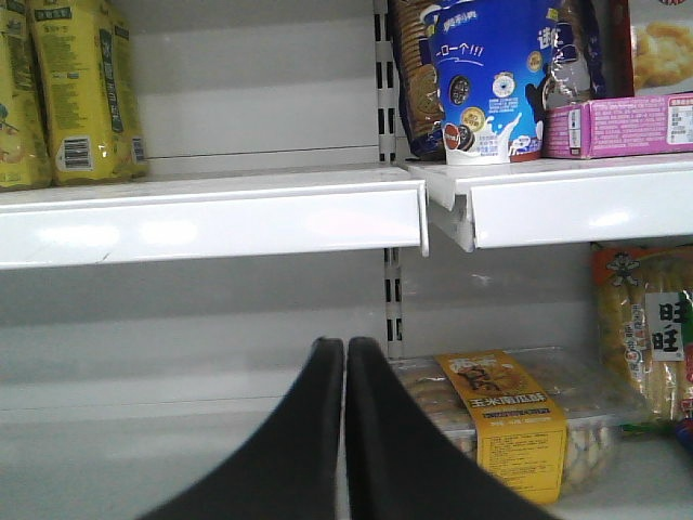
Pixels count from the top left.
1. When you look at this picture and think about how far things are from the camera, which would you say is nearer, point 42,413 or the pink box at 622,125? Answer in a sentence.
Depth-wise, of point 42,413 and the pink box at 622,125, the nearer is the pink box at 622,125.
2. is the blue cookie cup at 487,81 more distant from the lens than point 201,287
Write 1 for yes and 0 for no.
0
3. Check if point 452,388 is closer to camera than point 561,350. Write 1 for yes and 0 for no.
1
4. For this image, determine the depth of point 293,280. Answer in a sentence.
By my estimate, point 293,280 is 633 mm from the camera.
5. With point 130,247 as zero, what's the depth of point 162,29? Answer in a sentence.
Compared with point 130,247, point 162,29 is farther from the lens by 313 mm.
